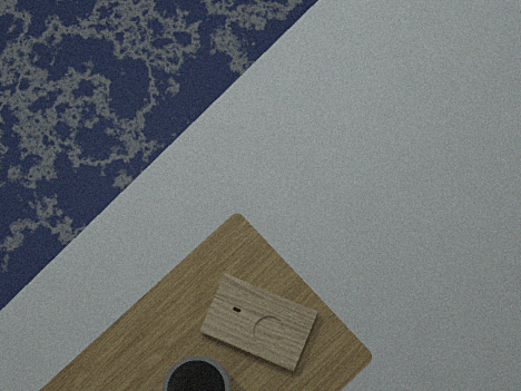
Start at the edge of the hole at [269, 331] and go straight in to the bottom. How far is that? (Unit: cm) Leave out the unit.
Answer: 0.3
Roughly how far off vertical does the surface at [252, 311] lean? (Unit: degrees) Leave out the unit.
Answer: 90
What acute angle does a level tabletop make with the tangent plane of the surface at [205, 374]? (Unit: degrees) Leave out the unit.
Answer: 0
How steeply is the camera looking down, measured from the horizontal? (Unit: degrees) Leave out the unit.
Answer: 78
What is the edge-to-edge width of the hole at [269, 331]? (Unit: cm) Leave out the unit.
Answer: 3.9
